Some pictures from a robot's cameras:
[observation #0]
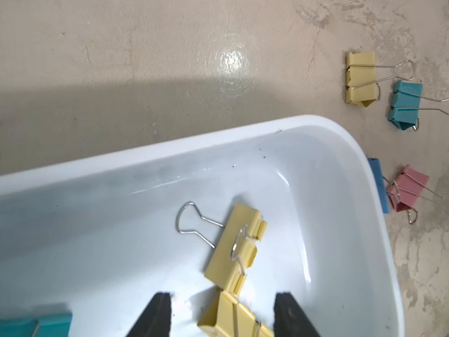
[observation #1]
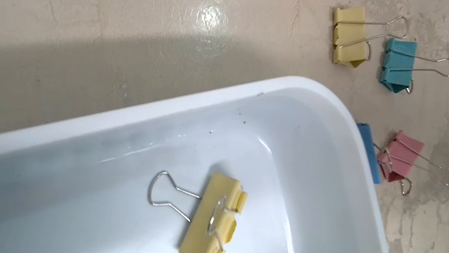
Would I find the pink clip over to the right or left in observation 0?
right

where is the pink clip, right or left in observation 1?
right

